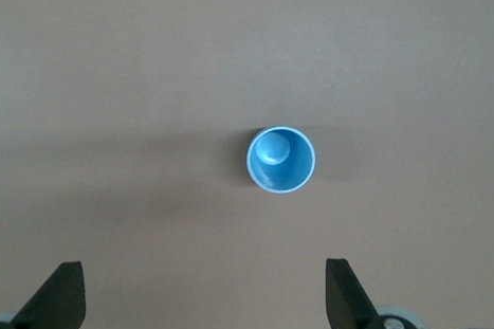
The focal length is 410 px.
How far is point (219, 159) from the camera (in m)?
0.583
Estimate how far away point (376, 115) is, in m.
0.575
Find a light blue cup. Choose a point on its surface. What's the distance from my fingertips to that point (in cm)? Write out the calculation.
Where the fingertips would meet: at (205, 267), depth: about 16.4 cm
Light blue cup: at (279, 158), depth: about 57.9 cm
Ahead = object depth - fingertip depth = 57.9 - 16.4 = 41.5 cm
Right of the fingertips: about 7.8 cm
Down from the fingertips: about -0.3 cm
Total distance = sqrt(ahead^2 + right^2 + down^2) = sqrt(41.5^2 + 7.8^2 + (-0.3)^2) = 42.2 cm
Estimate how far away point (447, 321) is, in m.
0.593
